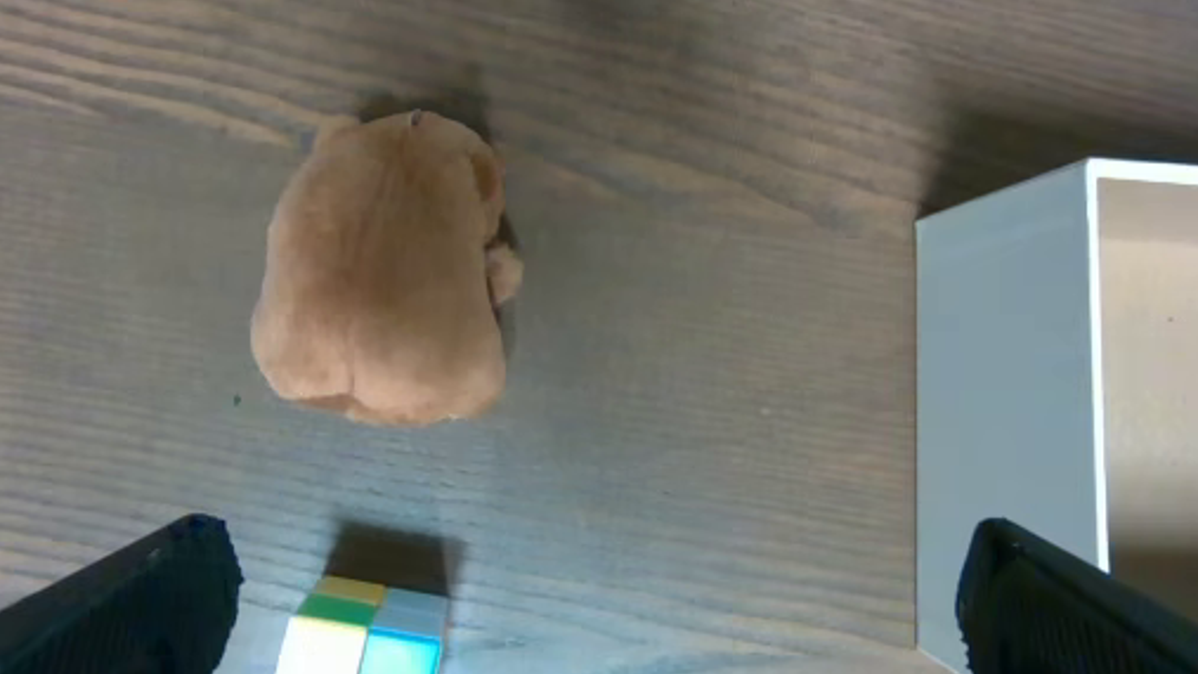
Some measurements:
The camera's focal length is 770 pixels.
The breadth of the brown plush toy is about 92 mm.
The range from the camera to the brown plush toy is 233 mm.
